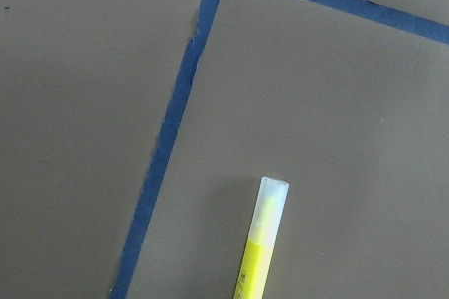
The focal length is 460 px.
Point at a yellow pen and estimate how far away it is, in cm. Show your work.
Location: (271, 196)
Endpoints: (246, 249), (272, 255)
Size in the image = sqrt((272 - 246)**2 + (255 - 249)**2) = 27 px
True size ~ 1.5 cm
Distance from the camera = focal length * true size / size in the image = 460 * 1.5 / 27 = 25.6 cm
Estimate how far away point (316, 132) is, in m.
0.266
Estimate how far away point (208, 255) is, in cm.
26.8
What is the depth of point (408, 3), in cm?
26.3
